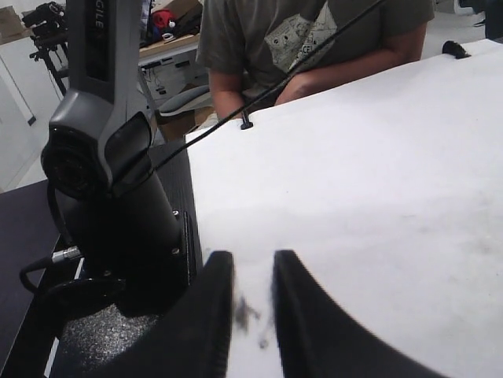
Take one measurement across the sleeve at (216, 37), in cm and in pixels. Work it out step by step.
Real size ≈ 9.1 cm
Opposite edges: (200, 37), (243, 37)
Apparent size = 243 - 200 = 43 px
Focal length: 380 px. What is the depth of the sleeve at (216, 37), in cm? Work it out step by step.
Depth = focal length × real size / apparent size = 380 × 9.1 / 43 = 80.4 cm
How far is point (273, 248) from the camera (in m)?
0.389
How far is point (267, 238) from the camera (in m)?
0.406
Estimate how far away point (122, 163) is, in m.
0.348
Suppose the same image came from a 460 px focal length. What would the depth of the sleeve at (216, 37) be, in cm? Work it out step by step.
Depth = focal length × real size / apparent size = 460 × 9.1 / 43 = 97.3 cm
